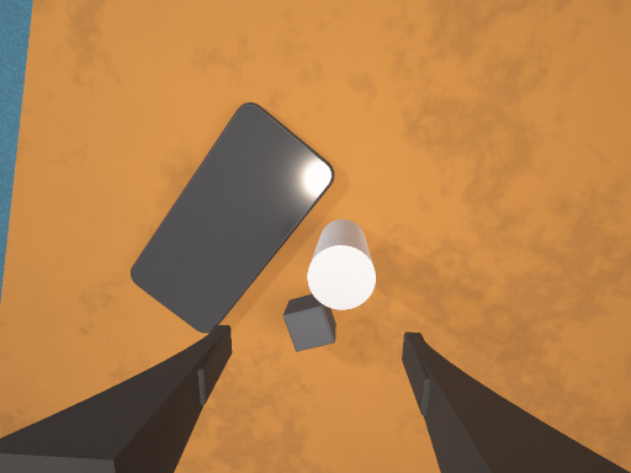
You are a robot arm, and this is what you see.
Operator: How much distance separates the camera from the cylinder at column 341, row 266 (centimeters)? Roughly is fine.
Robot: 14
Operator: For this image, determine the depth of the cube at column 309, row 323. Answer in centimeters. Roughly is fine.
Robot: 19
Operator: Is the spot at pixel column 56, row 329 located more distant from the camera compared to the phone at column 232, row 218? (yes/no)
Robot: yes
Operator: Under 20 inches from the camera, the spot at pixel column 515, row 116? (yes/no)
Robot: yes
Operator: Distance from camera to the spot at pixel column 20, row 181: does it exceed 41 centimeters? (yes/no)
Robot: no
